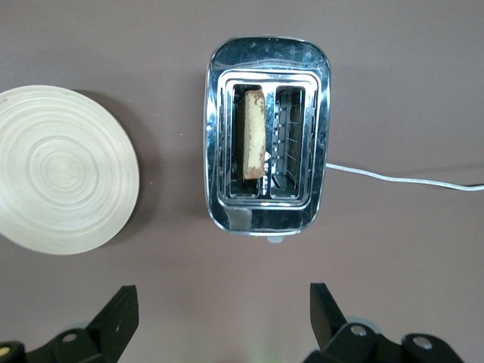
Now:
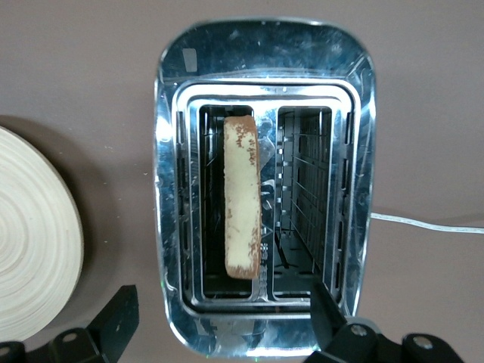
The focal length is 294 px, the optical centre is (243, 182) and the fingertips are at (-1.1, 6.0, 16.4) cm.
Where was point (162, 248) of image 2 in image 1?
[208, 164]
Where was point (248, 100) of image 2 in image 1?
[259, 81]
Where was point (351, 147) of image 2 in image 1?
[316, 109]
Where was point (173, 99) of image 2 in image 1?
[218, 80]
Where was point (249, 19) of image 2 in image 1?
[261, 37]
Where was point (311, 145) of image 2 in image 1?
[296, 111]
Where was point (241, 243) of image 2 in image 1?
[255, 153]
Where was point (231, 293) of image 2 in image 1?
[246, 194]
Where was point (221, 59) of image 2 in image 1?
[246, 58]
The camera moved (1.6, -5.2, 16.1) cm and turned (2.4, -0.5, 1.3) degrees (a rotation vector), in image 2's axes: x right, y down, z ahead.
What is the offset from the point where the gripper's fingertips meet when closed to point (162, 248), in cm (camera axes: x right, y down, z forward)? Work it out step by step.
Same point in image 1: (208, 164)
Lens distortion: small
Without the rotation = (208, 164) rotated by (-2.4, 0.5, -1.3) degrees = (210, 177)
Parallax in y = 177 - 248 = -71 px
Pixels from centre = 177 - 182 = -5 px
Depth = (focal length * move down - pixels from centre * move ahead) / parallax = (294 * (-5.2) - (-5) * 16.1) / (-71) = (-1528.8 - (-80.5)) / (-71) = -1448.3 / (-71) = 20.4 cm
Right of the camera = (x - centre x) * depth / focal length = (162 - 243) * 20.4 / 294 = -5.6 cm
Down from the camera = (y - centre y) * depth / focal length = (248 - 182) * 20.4 / 294 = 4.6 cm
From the fingertips = (right, down, depth) - fingertips = (-5.6, 4.6, 20.4) - (-1.1, 6.0, 16.4) = (-4.5, -1.4, 4.0) cm
Between the fingers? no
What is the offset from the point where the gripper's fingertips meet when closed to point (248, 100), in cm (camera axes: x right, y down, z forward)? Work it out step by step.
Same point in image 1: (259, 81)
Lens distortion: small
Without the rotation = (259, 81) rotated by (-2.4, 0.5, -1.3) degrees = (259, 94)
Parallax in x = 259 - 248 = 11 px
Pixels from centre = 259 - 243 = 16 px
Depth = (focal length * move right - pixels from centre * move ahead) / parallax = (294 * 1.6 - 16 * 16.1) / 11 = (470.4 - 257.6) / 11 = 212.8 / 11 = 19.3 cm
Right of the camera = (x - centre x) * depth / focal length = (248 - 243) * 19.3 / 294 = 0.3 cm
Down from the camera = (y - centre y) * depth / focal length = (100 - 182) * 19.3 / 294 = -5.4 cm
From the fingertips = (right, down, depth) - fingertips = (0.3, -5.4, 19.3) - (-1.1, 6.0, 16.4) = (1.4, -11.4, 2.9) cm
Between the fingers? no
